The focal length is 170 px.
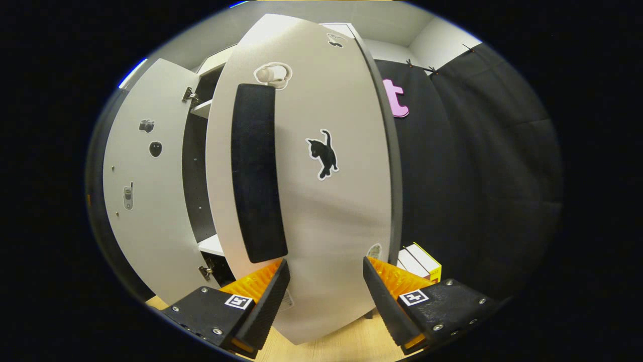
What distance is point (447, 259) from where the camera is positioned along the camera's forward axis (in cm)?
69.6

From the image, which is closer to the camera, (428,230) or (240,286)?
(240,286)

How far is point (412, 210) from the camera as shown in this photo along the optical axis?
0.744 metres

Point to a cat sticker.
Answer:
(322, 153)

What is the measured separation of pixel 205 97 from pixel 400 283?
0.679m

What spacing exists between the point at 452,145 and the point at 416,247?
27.64 inches

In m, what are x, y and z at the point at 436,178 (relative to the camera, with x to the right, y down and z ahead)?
(0.616, -0.043, 0.703)

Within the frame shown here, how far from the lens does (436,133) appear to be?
68.5 cm

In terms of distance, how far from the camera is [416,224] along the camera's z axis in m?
0.742

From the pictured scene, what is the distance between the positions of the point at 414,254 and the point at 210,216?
26.23 inches

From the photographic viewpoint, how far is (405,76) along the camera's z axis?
0.685 m

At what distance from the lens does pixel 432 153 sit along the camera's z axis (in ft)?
2.295

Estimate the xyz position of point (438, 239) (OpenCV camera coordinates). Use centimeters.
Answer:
(69.0, 36.2, 71.3)

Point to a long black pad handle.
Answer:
(256, 171)

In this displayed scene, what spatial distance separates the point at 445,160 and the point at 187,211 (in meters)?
1.140

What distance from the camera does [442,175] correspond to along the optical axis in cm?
69.3

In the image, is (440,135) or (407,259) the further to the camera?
(440,135)

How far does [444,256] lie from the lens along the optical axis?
0.703 m

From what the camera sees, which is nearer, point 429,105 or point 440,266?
point 440,266
